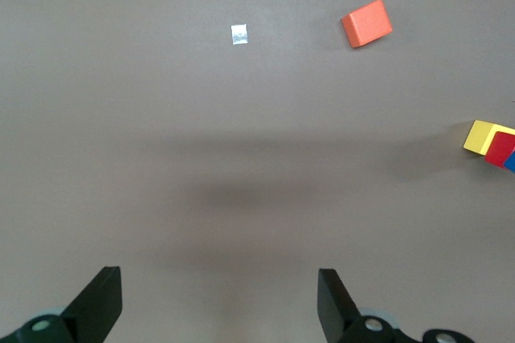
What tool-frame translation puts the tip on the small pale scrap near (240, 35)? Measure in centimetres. 0.7 cm right, 21.1 cm up and 39.2 cm forward
